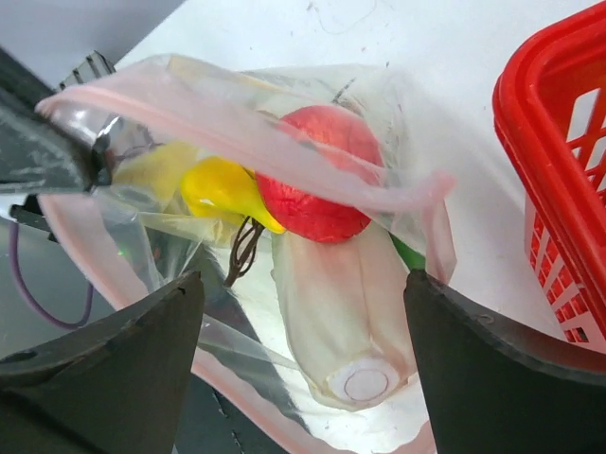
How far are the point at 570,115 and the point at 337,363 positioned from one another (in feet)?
0.46

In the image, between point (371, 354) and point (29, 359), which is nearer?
point (29, 359)

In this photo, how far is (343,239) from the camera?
186 mm

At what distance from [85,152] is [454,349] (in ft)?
0.34

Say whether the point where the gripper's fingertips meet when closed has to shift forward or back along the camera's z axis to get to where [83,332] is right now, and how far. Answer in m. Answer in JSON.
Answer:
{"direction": "back", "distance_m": 0.059}

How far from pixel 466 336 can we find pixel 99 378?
7.6 centimetres

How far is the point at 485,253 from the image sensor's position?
34.9 cm

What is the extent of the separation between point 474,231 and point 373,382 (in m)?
0.23

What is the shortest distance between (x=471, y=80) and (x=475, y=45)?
0.04 metres

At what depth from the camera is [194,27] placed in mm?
544

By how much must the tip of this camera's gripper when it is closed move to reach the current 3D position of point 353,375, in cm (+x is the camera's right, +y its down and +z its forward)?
(2.3, 4.5, 2.1)

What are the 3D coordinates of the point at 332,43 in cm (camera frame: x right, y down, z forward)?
(3.3, -20.7, 45.7)

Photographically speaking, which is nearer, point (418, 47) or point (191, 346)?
point (191, 346)

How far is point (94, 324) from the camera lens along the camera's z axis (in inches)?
3.63

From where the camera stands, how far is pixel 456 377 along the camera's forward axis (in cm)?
9.7

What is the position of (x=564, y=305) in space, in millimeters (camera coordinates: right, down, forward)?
(165, 49, 253)

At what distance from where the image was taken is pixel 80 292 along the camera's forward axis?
0.51m

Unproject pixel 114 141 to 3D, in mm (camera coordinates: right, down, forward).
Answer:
(-50, -23, 106)

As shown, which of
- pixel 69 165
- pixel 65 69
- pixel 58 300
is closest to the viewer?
pixel 69 165

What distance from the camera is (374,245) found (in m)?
0.19

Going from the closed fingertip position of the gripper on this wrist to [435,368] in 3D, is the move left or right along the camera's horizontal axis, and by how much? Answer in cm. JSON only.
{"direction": "right", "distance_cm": 3.9}

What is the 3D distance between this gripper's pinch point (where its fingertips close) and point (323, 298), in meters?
0.03

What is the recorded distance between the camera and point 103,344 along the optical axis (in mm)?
80

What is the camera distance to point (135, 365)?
3.51 inches

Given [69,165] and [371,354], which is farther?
[371,354]

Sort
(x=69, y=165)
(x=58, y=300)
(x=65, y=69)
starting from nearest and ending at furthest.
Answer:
(x=69, y=165) → (x=58, y=300) → (x=65, y=69)

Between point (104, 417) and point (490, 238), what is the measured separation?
339 millimetres
